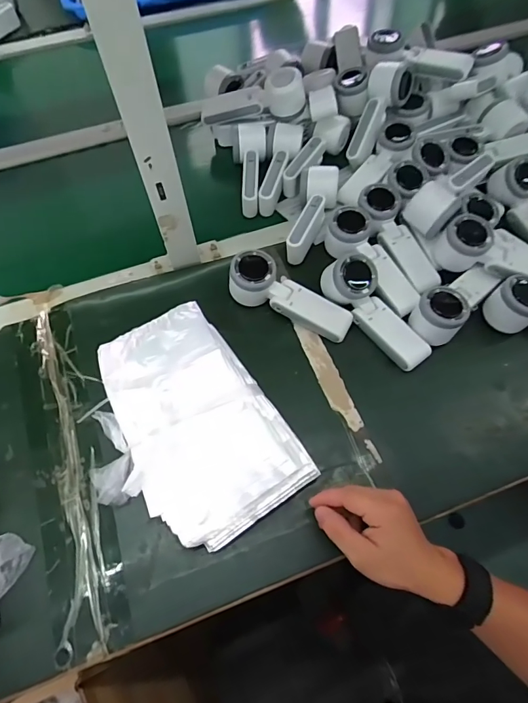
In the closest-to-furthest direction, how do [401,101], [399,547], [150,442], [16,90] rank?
[399,547]
[150,442]
[401,101]
[16,90]

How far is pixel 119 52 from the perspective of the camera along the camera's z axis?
0.342 meters

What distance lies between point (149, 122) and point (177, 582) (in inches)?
17.86

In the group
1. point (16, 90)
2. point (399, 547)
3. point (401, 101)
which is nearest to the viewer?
point (399, 547)

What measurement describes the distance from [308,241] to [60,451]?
0.411m

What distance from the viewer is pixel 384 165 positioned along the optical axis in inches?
25.66

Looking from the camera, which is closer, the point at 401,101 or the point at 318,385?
the point at 318,385

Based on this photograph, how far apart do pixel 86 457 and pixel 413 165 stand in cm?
57.6

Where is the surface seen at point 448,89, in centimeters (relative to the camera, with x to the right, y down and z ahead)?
(28.6, -40.8, 65.6)

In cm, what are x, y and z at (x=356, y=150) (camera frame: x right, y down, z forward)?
(14.3, -31.2, 65.4)

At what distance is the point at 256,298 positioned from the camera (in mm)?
550

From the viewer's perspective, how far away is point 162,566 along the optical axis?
1.408ft

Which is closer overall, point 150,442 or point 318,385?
point 150,442

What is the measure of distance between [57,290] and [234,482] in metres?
0.374

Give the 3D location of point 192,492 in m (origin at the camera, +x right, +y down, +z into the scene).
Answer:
(-0.070, 0.140, 0.418)

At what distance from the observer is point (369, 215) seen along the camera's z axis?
1.854 feet

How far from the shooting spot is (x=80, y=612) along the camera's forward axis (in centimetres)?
40.8

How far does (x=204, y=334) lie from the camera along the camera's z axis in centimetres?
49.7

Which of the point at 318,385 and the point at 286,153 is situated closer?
the point at 318,385

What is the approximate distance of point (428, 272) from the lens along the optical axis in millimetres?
562

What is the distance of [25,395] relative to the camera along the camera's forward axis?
51.6 centimetres

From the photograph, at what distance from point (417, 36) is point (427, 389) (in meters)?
0.595

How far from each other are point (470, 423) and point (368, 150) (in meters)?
0.435
